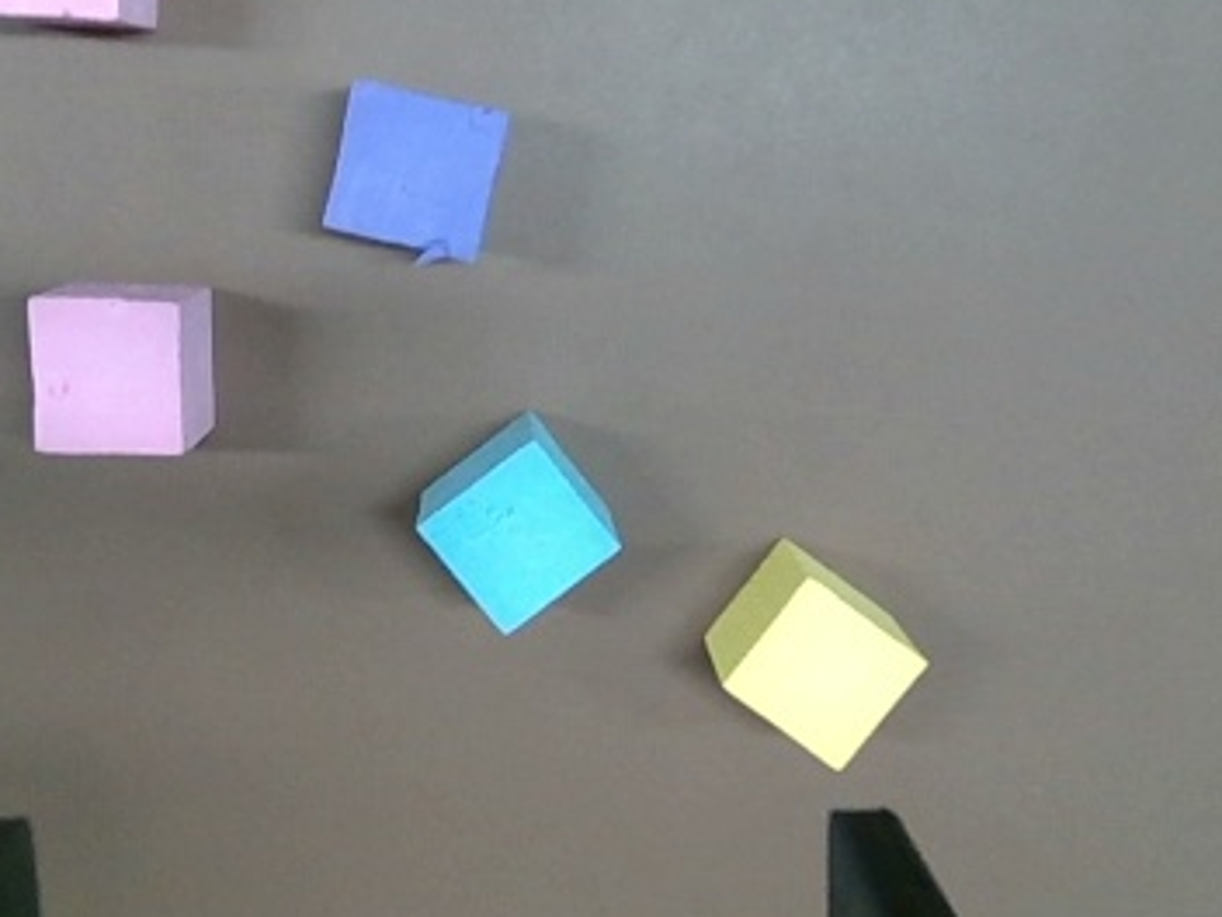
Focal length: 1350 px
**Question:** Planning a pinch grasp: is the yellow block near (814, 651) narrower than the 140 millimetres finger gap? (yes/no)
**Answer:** yes

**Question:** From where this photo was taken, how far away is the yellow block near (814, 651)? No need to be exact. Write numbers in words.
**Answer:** five hundred forty-seven millimetres

